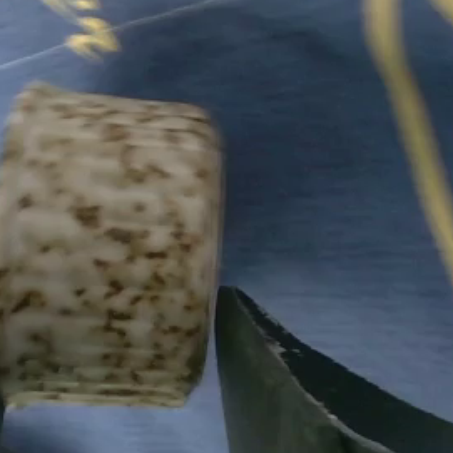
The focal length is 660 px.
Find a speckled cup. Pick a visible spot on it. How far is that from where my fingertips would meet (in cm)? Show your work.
Where the fingertips would meet: pixel (113, 300), depth ≈ 14.9 cm
Speckled cup: pixel (106, 209), depth ≈ 12.4 cm
Forward = object depth - fingertip depth = 12.4 - 14.9 = -2.5 cm
Right of the fingertips ≈ -0.1 cm
Down from the fingertips ≈ -2.0 cm
Total distance = sqrt(forward^2 + right^2 + down^2) = sqrt((-2.5)^2 + (-0.1)^2 + (-2.0)^2) = 3.2 cm
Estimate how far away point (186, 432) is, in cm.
19.8
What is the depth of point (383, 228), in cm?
14.1
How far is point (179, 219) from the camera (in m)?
0.125
